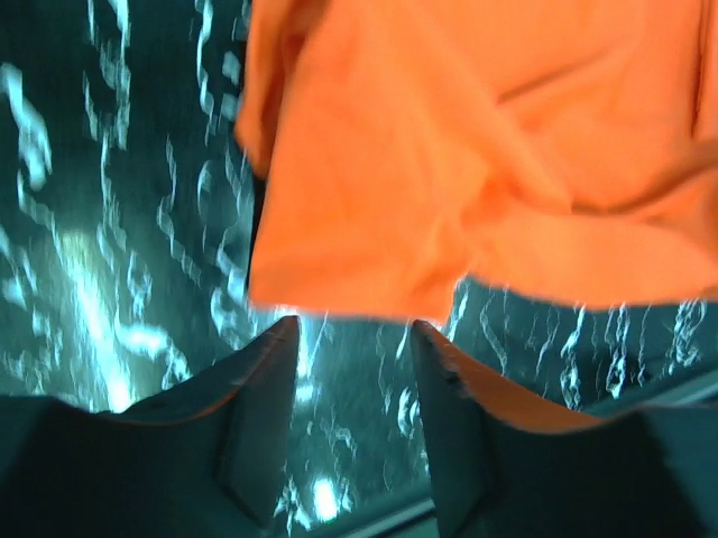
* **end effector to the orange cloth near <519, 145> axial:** 0.188 metres
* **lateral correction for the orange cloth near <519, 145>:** Right
